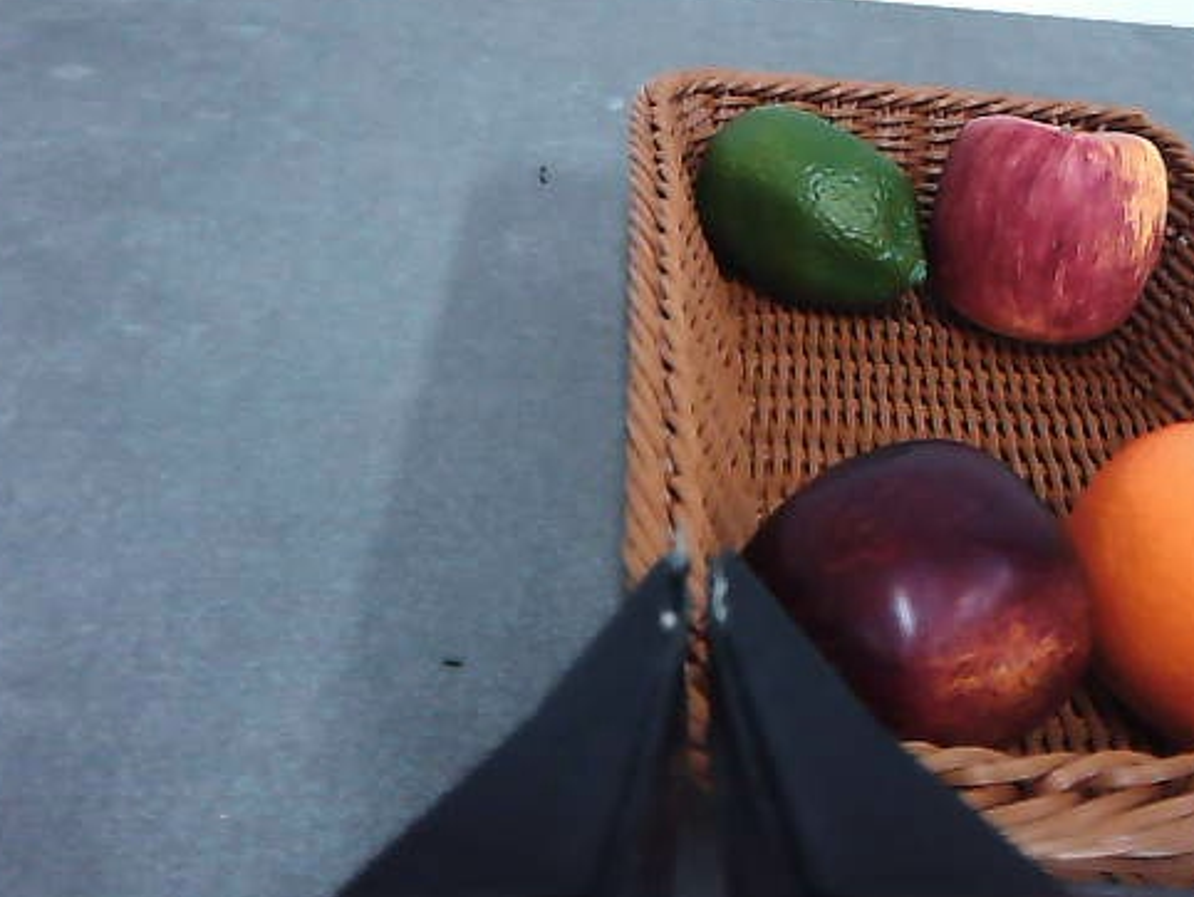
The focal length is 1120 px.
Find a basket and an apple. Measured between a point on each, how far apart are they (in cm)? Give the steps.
Basket: at (756, 392), depth ≈ 33.4 cm
Apple: at (1049, 221), depth ≈ 33.2 cm
Offset in the image plane ≈ 10.0 cm
Depth offset = 33.4 - 33.2 = 0.2 cm
Total distance = √(offset in the image plane² + depth offset²) = √(10.0² + 0.2²) = 10.0 cm
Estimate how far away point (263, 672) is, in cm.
24.7
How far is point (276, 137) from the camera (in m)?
0.467
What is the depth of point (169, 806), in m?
0.219
